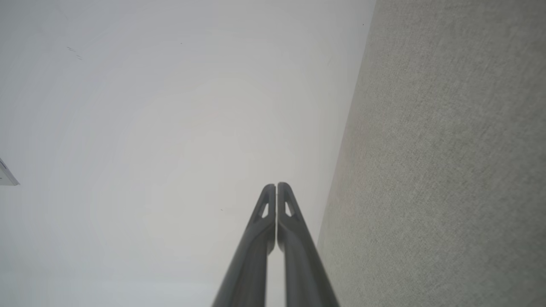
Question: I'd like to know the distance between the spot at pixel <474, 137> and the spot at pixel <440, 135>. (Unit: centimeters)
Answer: Best guess: 2.8 cm.

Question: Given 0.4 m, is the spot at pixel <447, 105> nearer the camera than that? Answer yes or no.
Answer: Yes.

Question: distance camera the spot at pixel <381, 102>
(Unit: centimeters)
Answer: Close to 26.0 cm.

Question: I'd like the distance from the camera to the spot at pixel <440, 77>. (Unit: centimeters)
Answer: Approximately 16.6 cm.

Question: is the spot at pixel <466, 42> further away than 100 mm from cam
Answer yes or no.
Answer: Yes.

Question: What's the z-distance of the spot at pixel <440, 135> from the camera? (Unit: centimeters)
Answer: It's 16.5 cm away.

